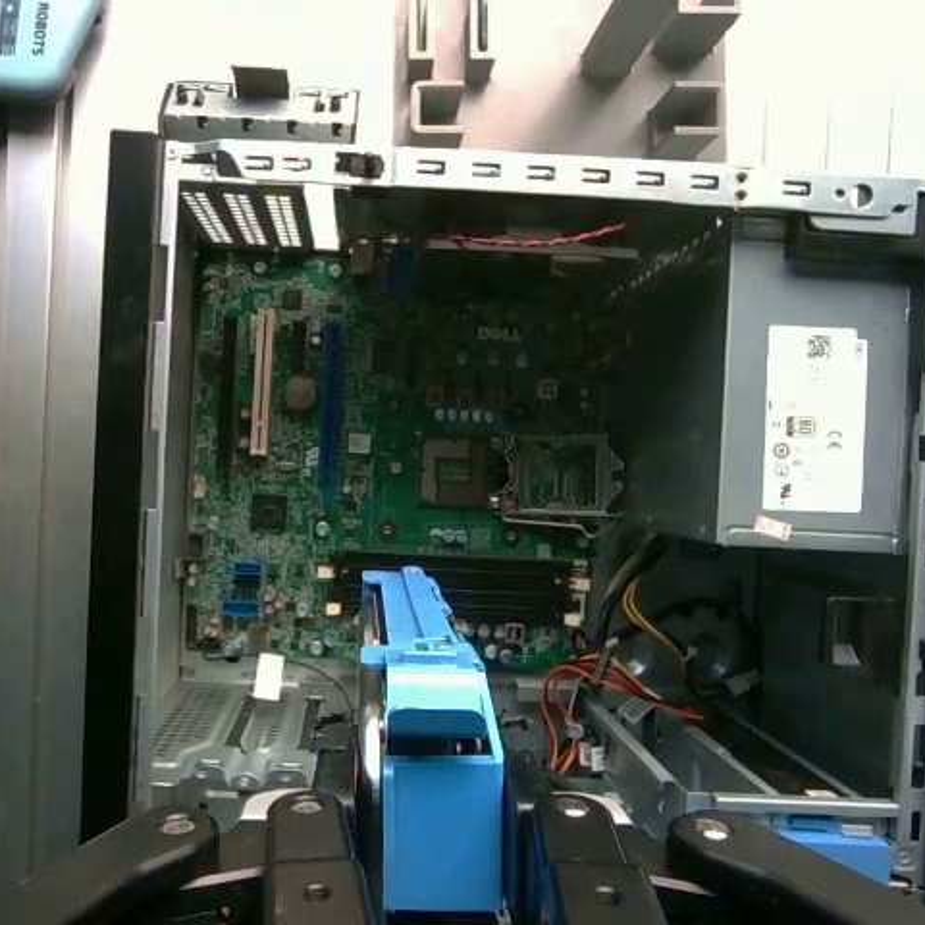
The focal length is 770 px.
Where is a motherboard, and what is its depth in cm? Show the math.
Position in the image: (399, 413)
Edges: (193, 446), (619, 464)
Span in pixels = sqrt((619 - 193)^2 + (464 - 446)^2) = 426 px
True span ≈ 24.9 cm
Depth = focal length * true span / span in pixels = 770 * 24.9 / 426 = 45.0 cm
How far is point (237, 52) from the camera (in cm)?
47.4
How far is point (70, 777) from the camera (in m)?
0.480
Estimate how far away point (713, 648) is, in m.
0.466
